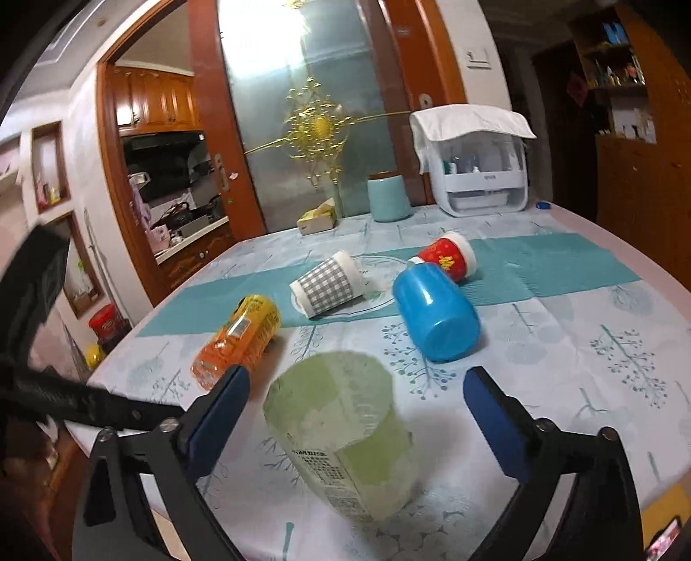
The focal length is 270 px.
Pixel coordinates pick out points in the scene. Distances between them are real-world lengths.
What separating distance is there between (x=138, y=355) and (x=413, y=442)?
1.663 feet

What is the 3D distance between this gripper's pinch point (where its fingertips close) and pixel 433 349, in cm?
12.7

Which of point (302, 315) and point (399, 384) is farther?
point (302, 315)

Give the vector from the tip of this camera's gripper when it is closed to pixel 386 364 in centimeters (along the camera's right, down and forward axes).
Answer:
(2.9, 3.3, 13.5)

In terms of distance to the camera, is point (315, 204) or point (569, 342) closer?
point (569, 342)

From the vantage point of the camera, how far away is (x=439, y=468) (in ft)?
0.514

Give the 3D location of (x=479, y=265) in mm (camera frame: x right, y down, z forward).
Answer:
(201, -51, 403)

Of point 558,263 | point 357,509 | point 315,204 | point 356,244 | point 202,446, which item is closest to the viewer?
point 202,446

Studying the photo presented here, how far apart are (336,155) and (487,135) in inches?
20.08

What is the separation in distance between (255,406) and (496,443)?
0.236 meters

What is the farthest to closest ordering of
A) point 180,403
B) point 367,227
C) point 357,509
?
point 367,227
point 180,403
point 357,509

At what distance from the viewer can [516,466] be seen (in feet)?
0.201

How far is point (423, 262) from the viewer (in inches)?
13.17

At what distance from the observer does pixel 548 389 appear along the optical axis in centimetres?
18.2

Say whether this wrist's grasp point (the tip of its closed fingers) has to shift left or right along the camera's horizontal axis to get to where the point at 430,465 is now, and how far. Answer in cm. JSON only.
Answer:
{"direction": "right", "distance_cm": 5.2}

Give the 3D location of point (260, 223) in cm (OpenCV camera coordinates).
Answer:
(-37.9, -28.6, 96.1)

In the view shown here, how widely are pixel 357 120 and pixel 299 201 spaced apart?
0.369 m

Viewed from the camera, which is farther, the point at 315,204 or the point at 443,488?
the point at 315,204

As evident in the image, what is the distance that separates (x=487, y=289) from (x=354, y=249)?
1.064 feet

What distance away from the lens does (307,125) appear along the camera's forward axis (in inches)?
30.58

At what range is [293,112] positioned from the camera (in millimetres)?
759

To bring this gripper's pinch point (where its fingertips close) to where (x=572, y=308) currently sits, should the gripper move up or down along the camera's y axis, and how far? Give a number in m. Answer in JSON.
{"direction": "up", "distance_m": 0.022}

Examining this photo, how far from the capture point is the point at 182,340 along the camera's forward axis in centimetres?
39.2

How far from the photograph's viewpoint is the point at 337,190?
895 millimetres

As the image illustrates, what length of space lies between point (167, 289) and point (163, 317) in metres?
1.043

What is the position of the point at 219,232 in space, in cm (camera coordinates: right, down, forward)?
(-112.9, -52.3, 191.1)

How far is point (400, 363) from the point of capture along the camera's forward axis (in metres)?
0.261
